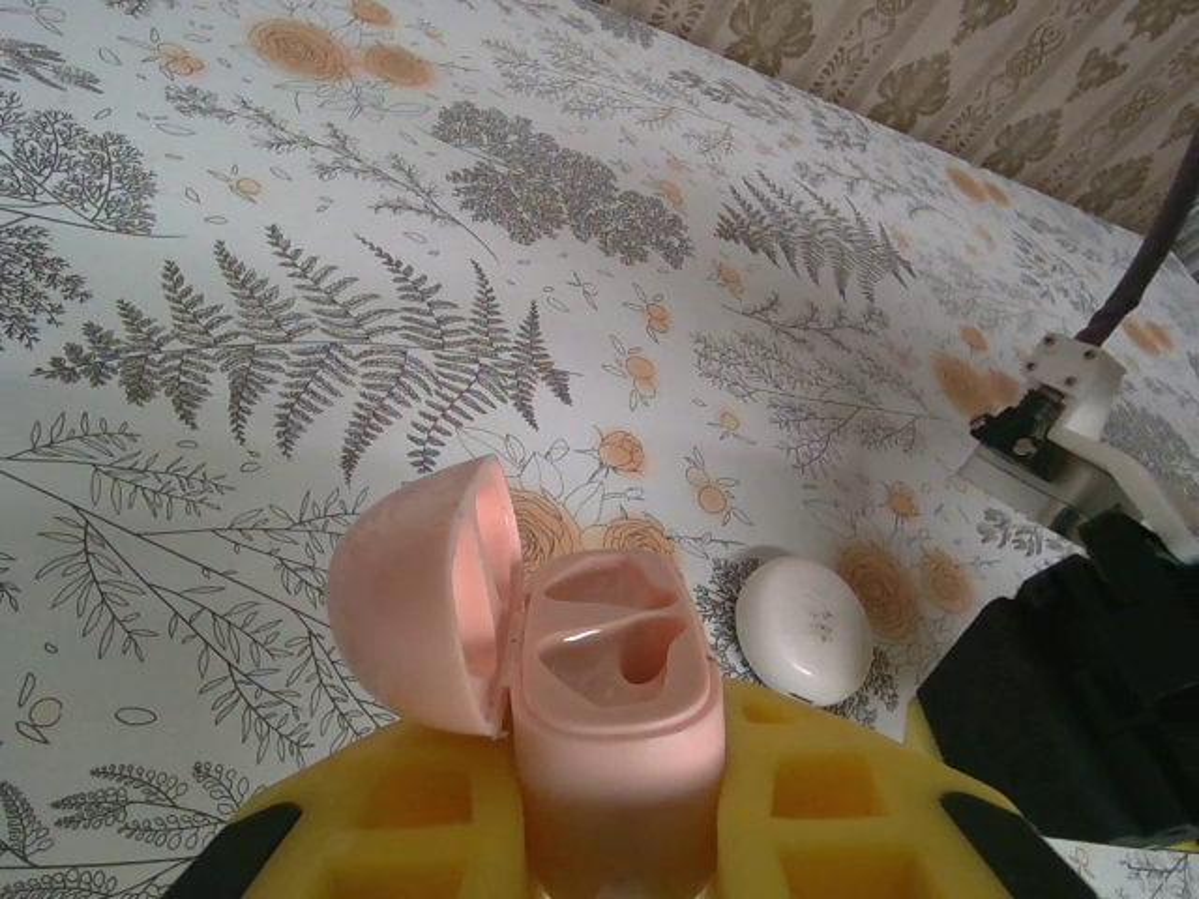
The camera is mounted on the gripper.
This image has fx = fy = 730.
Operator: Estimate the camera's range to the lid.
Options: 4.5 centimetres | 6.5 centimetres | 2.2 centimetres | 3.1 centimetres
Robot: 6.5 centimetres
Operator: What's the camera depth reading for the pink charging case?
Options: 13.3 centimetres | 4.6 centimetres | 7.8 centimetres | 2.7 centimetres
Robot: 7.8 centimetres
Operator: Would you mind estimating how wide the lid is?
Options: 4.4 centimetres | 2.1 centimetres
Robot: 2.1 centimetres
